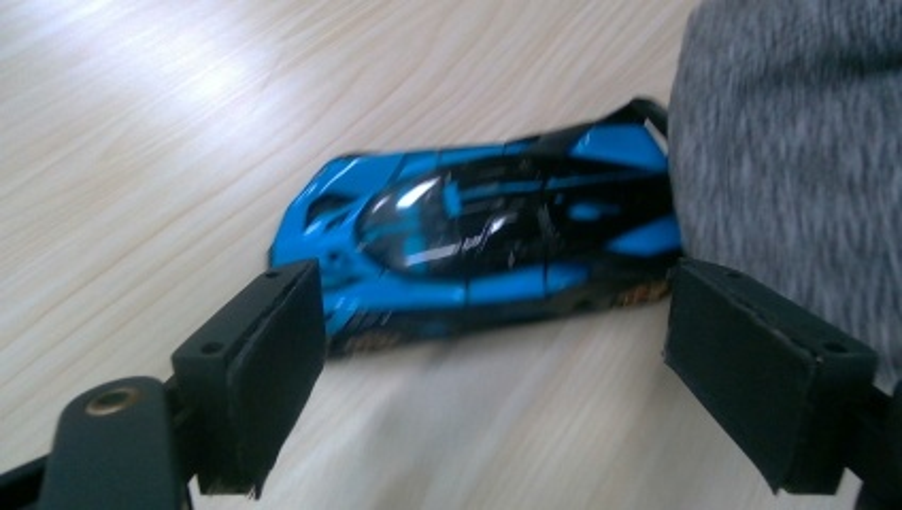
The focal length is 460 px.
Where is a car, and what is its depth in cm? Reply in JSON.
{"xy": [471, 239], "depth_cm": 14.5}
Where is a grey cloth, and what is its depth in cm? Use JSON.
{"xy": [788, 98], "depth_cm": 11.4}
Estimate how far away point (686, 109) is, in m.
0.13
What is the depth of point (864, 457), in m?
0.06
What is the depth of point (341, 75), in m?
0.22
